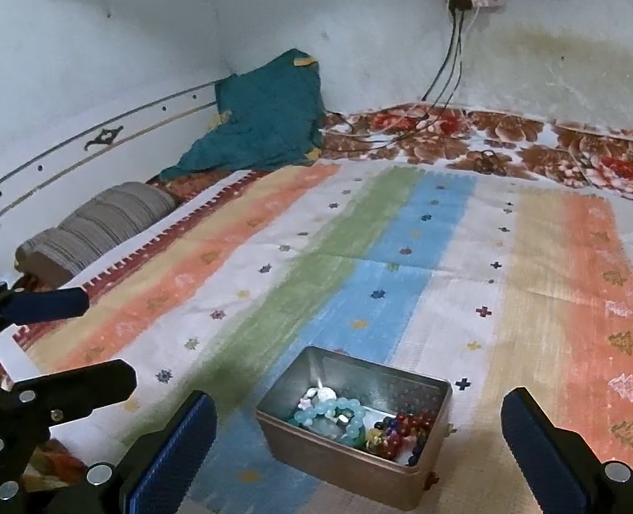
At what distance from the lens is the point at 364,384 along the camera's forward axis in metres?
0.337

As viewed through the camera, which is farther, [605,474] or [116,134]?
[116,134]

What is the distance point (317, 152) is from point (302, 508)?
941 millimetres

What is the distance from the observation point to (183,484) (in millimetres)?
82

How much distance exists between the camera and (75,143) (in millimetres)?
936

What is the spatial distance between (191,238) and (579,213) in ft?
2.523

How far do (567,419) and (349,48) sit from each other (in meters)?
1.209

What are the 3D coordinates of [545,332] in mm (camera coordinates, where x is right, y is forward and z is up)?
(268, 379, -85)

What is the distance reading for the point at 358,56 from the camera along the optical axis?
1.126 m

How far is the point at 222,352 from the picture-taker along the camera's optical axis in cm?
44.5

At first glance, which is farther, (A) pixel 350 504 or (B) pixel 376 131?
(B) pixel 376 131

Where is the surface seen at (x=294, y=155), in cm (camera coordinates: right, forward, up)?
(-6.6, 103.4, 28.4)

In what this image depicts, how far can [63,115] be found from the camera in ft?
2.920

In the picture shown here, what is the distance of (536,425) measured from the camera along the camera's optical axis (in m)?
0.080

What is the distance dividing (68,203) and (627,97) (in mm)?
1616

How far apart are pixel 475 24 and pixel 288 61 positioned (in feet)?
2.118

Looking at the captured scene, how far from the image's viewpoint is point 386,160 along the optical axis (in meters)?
0.941

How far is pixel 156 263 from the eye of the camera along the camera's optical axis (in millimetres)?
681

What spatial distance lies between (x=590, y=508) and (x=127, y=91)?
1.364 metres

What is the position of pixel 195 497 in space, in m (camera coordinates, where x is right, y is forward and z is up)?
(-0.112, 0.266, -0.200)

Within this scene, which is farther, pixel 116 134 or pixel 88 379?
pixel 116 134

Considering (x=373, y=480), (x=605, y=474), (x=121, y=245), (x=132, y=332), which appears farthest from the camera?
(x=121, y=245)

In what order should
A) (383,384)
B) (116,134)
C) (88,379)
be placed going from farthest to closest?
1. (116,134)
2. (383,384)
3. (88,379)
